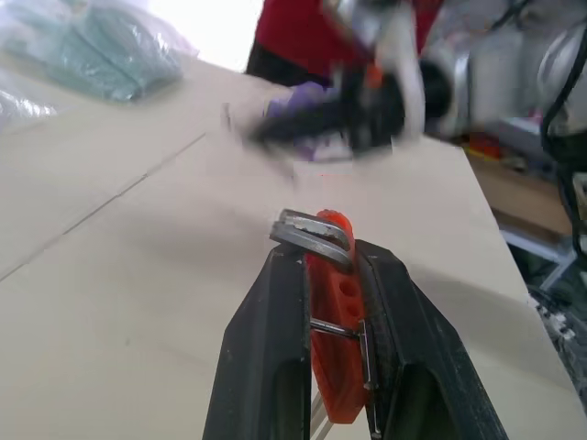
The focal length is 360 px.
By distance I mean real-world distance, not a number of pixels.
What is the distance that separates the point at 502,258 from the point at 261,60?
67.9cm

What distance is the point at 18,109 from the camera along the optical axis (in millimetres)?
379

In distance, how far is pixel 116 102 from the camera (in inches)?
17.39

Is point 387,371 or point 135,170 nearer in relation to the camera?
point 387,371

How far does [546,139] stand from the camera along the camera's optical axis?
268 millimetres

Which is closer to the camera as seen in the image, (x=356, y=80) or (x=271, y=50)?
(x=356, y=80)

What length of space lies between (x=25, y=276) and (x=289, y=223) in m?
0.212

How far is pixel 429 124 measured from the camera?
0.844 ft

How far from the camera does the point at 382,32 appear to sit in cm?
21.5

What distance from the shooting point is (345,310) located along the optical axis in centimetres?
7.9

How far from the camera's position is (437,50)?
9.23 inches

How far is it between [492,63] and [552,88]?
4.3 cm

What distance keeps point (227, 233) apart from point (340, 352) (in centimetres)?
23.5

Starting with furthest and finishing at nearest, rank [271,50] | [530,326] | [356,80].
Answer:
[271,50] → [530,326] → [356,80]

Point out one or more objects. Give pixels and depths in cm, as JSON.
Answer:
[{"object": "hex key holder", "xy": [335, 358], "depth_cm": 7.6}]

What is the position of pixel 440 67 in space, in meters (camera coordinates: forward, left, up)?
(0.232, -0.094, 0.101)

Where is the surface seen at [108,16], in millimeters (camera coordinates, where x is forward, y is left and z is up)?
(458, 240, 265)

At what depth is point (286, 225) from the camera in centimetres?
8.8
